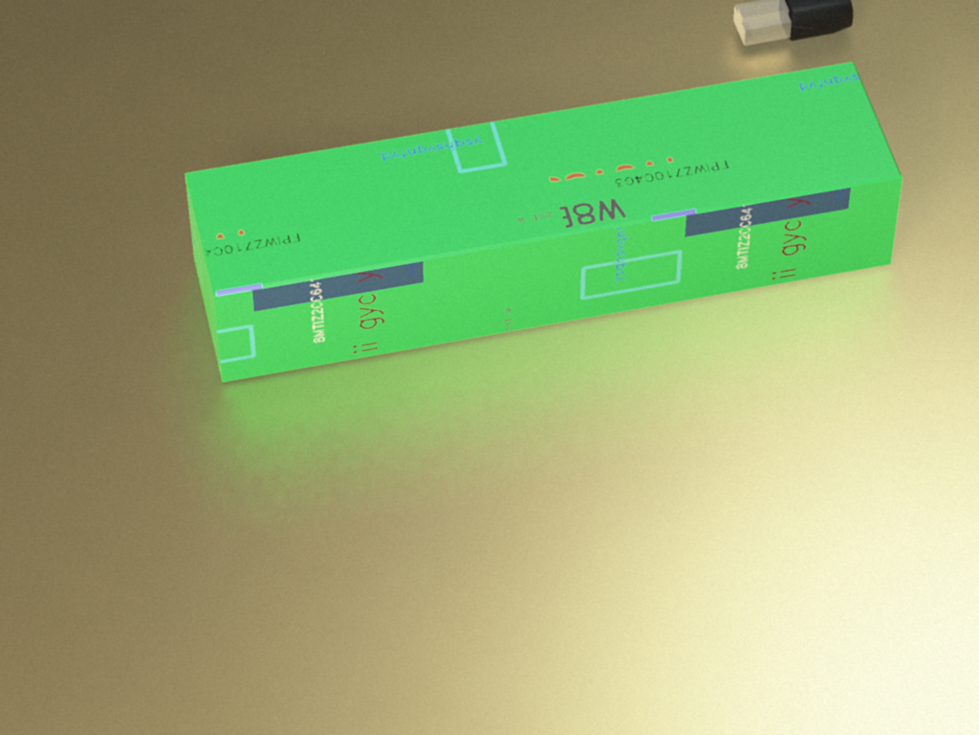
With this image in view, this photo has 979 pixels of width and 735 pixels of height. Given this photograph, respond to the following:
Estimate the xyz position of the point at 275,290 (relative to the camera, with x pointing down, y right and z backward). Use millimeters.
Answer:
(-21, -59, -905)

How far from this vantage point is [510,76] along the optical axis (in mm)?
1008

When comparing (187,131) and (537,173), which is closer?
(537,173)

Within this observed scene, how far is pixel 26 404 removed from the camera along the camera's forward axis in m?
0.93

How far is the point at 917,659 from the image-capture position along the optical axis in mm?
869

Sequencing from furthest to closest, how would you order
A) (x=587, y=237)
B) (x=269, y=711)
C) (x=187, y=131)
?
(x=187, y=131) > (x=587, y=237) > (x=269, y=711)

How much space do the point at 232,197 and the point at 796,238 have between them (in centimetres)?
16.1

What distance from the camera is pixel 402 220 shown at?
91.8cm

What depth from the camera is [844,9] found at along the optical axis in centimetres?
101.1

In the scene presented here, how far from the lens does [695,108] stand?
3.101 ft

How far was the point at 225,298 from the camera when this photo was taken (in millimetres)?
903

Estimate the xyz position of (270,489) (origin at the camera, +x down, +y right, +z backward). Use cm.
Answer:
(3.4, -6.1, -90.6)

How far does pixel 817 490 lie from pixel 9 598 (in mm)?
223

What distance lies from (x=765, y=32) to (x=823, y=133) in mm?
80

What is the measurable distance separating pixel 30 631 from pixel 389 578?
9.7 centimetres

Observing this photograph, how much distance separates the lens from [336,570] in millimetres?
888

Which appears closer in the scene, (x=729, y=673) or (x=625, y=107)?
(x=729, y=673)
